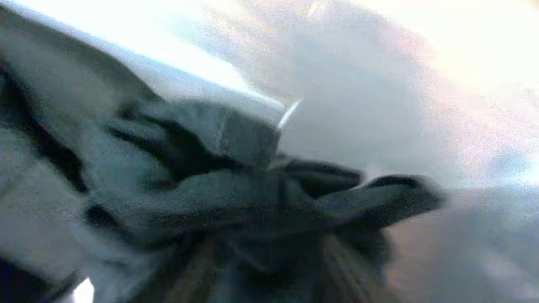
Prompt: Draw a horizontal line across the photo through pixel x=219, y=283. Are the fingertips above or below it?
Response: Above.

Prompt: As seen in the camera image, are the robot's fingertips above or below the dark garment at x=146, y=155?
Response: Below.

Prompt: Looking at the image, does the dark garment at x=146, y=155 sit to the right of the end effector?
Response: No.

